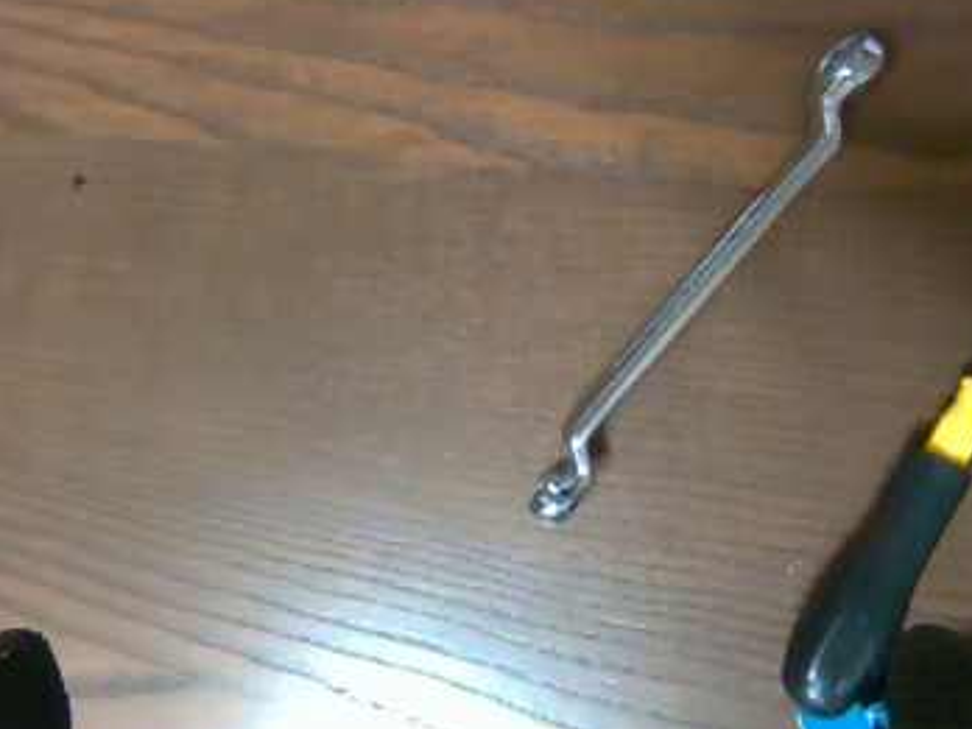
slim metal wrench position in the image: (708,286)
